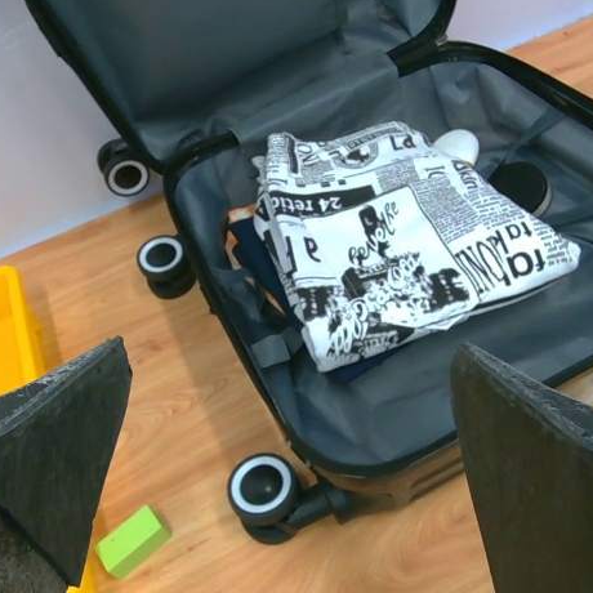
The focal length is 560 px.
Assuming x increases rightward, does the newspaper-print garment @ <406, 250> have a smaller x-coordinate than the image's centre pixel?
Answer:
No.
Should a hand pushing the small green block @ <129, 544> toward the gripper rest on its right side, camera's view?
Answer:
No.
If a cloth were dragged sideways across the view toward the left, which would be the final one it met, the small green block @ <129, 544> or the wheel @ <262, 486>?
Answer:
The small green block.
Measuring sideways from the newspaper-print garment @ <406, 250>, which edge of the frame, left or right, could a ruler reach only in the longest distance?
Answer:
Left.
